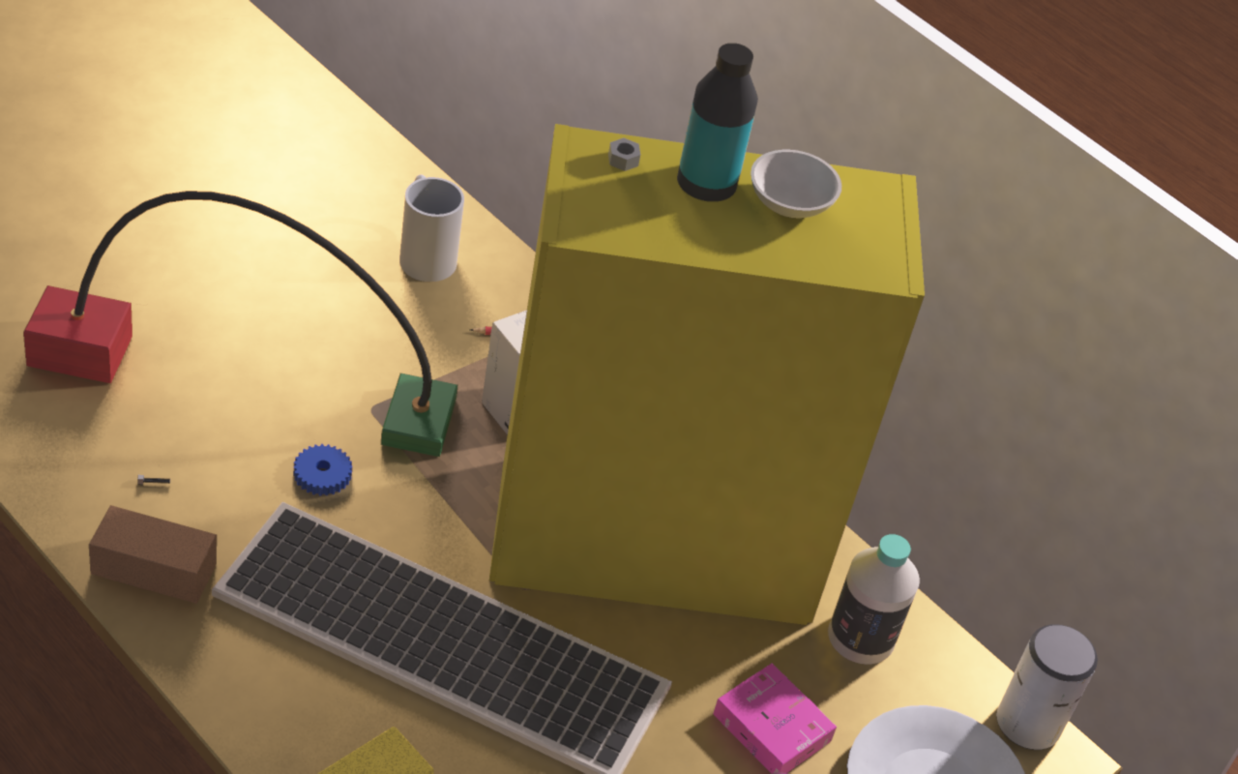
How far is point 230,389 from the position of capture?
2.195m

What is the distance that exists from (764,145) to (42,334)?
0.923 meters

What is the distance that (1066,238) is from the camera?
88.95 inches

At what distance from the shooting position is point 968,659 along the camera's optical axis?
6.837ft

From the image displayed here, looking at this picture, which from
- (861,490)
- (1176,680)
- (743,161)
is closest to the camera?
(743,161)

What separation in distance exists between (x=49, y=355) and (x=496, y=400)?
0.468 m

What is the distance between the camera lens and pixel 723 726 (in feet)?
6.513

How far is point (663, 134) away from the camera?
2.714 m

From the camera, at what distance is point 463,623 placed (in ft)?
6.580

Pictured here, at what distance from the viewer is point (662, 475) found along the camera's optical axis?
193.5 centimetres

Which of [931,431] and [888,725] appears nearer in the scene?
[888,725]

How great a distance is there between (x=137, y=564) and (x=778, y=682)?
2.048 feet

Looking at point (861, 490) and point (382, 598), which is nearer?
point (382, 598)

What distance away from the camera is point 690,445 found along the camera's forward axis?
74.96 inches

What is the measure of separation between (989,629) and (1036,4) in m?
2.145

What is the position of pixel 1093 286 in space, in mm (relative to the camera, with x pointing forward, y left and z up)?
(2259, -518, 109)

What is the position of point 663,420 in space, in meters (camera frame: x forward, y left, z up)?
(1.882, -0.040, -0.030)
